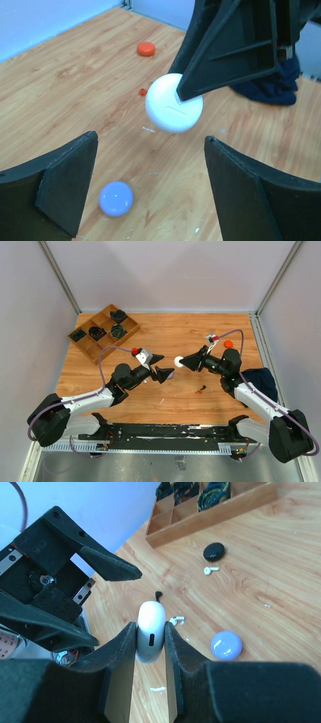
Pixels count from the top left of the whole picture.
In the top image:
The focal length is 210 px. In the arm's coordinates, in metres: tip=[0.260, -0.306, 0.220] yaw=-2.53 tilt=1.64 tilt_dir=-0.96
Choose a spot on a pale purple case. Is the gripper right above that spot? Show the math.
Pale purple case: at (115, 199)
Spot straight below the gripper: (146, 226)
Offset right in the picture ≈ -0.044 m
Offset up in the picture ≈ 0.027 m
Picture right, in the arm's axes = (cos(yaw), sin(yaw)) = (cos(-2.53), sin(-2.53)) = (-0.819, -0.574)
Picture up, in the arm's axes = (-sin(yaw), cos(yaw)) = (0.574, -0.819)
Move = offset right × picture right + offset up × picture up = -0.044 × (-0.819, -0.574) + 0.027 × (0.574, -0.819) = (0.052, 0.003) m
Goal = tip + move = (0.260, -0.306) + (0.052, 0.003) = (0.312, -0.303) m
Length of the move = √(0.052² + 0.003²) = 0.052 m
Lined up (within 0.02 m)? 0.052 ≥ 0.02, so no
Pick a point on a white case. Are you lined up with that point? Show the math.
White case: at (174, 104)
Spot straight below the gripper: (146, 226)
Offset right in the picture ≈ 0.019 m
Offset up in the picture ≈ 0.028 m
Picture right, in the arm's axes = (cos(yaw), sin(yaw)) = (cos(-2.53), sin(-2.53)) = (-0.819, -0.574)
Picture up, in the arm's axes = (-sin(yaw), cos(yaw)) = (0.574, -0.819)
Move = offset right × picture right + offset up × picture up = 0.019 × (-0.819, -0.574) + 0.028 × (0.574, -0.819) = (0.001, -0.034) m
Goal = tip + move = (0.260, -0.306) + (0.001, -0.034) = (0.261, -0.340) m
Length of the move = √(0.001² + (-0.034)²) = 0.034 m
Lined up (within 0.02 m)? 0.034 ≥ 0.02, so no
